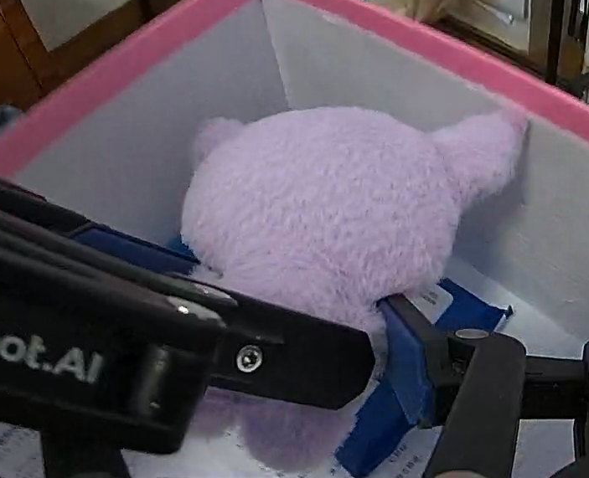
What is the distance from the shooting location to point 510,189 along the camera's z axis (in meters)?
0.19

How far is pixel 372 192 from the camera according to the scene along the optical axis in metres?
0.15

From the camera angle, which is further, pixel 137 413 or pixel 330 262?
pixel 330 262

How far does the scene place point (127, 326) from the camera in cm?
6.8

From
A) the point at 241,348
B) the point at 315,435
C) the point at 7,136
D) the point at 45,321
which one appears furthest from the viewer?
the point at 7,136

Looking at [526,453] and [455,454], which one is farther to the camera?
[526,453]

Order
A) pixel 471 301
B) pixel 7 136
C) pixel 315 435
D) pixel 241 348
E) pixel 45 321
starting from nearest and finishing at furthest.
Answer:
1. pixel 45 321
2. pixel 241 348
3. pixel 315 435
4. pixel 7 136
5. pixel 471 301

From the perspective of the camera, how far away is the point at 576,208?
17.2cm

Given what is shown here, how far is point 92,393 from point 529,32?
1.24 meters

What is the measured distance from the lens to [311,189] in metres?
0.15

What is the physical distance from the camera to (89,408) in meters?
0.07

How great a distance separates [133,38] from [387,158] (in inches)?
3.85

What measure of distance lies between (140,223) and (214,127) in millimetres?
66

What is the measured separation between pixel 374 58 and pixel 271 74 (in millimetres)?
51

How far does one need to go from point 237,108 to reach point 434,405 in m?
0.16

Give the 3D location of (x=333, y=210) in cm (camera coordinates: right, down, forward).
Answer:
(1.0, -0.7, 15.1)

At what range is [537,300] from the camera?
0.718 ft

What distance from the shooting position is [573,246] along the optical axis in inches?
7.25

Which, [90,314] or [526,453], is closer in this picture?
[90,314]

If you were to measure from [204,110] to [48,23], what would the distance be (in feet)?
4.09

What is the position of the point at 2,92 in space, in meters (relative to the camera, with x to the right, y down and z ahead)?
(-0.483, -0.234, 0.935)

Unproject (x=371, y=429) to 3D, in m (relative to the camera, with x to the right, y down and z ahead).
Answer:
(0.026, 0.065, 0.204)

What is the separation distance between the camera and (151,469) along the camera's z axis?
0.716ft
